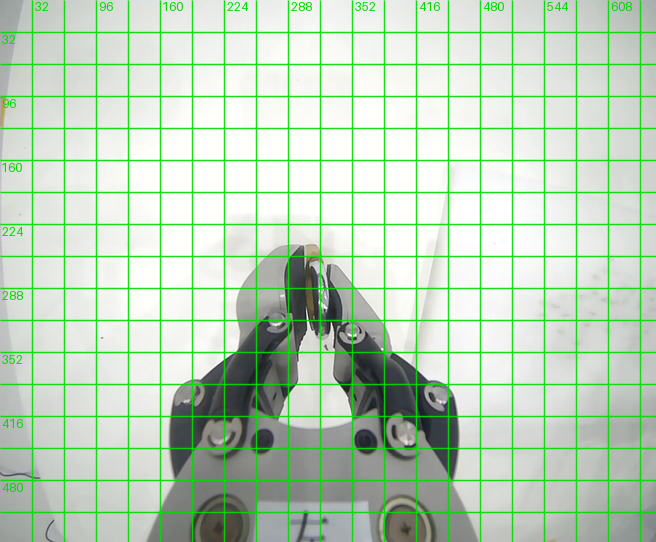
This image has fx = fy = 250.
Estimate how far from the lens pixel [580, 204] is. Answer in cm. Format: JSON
{"value_cm": 17.0}
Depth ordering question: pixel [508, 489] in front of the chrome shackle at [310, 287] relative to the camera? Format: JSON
{"value": false}
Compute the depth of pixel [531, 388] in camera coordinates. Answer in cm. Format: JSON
{"value_cm": 19.6}
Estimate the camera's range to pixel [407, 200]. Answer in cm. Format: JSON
{"value_cm": 16.3}
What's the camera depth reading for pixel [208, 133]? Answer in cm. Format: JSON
{"value_cm": 14.7}
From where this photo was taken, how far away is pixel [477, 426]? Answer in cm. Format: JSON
{"value_cm": 20.1}
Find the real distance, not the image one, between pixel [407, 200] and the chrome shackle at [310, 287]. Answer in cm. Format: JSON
{"value_cm": 9.4}
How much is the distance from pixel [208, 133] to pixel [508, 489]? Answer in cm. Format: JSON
{"value_cm": 40.8}
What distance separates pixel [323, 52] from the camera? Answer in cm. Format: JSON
{"value_cm": 14.3}
